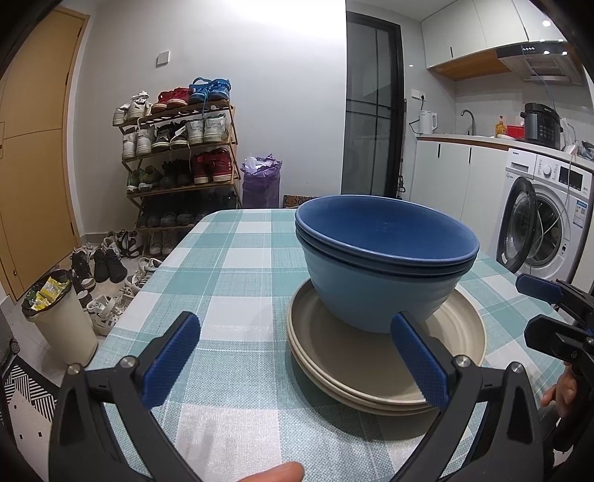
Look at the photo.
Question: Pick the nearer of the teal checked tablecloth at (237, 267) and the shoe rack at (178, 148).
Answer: It's the teal checked tablecloth.

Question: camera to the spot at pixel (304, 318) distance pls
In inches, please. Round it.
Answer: I'd say 8 in.

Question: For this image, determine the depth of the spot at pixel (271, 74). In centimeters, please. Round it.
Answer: The depth is 102 cm.

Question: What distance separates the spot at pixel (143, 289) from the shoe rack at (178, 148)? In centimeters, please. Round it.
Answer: 91 cm

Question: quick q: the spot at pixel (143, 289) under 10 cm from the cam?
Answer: No.

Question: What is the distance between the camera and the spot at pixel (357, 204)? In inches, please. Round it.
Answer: I'd estimate 10 in.

